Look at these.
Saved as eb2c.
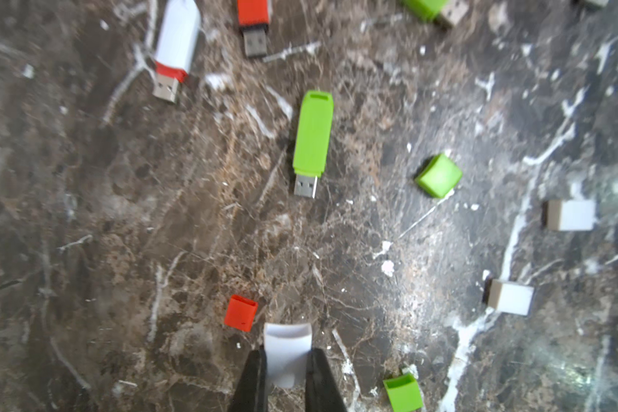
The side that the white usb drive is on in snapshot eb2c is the left.
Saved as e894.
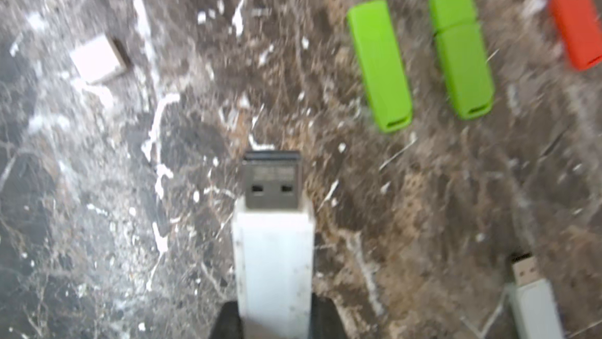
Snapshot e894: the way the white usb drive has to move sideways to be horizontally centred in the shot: left.
